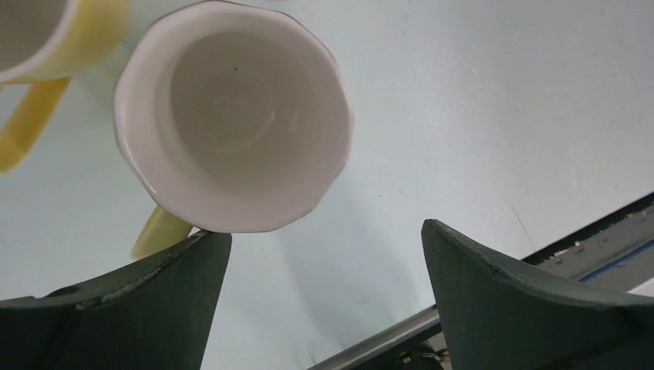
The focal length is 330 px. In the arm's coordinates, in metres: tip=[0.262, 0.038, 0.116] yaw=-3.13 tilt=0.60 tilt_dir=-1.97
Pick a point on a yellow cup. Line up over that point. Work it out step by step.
Yellow cup: at (60, 34)
Spot straight below the gripper: (289, 167)
Error right in the picture ≈ -0.086 m
Error up in the picture ≈ 0.078 m
Picture right, in the arm's axes = (cos(yaw), sin(yaw)) = (cos(-3.13), sin(-3.13)) = (-1.000, -0.012)
Picture up, in the arm's axes = (-sin(yaw), cos(yaw)) = (0.012, -1.000)
Move = error right × picture right + error up × picture up = -0.086 × (-1.000, -0.012) + 0.078 × (0.012, -1.000) = (0.087, -0.077) m
New position = tip + move = (0.262, 0.038) + (0.087, -0.077) = (0.349, -0.039) m
Length of the move = √(0.087² + (-0.077)²) = 0.116 m
Lined up already (within 0.02 m)? 0.116 ≥ 0.02, so no
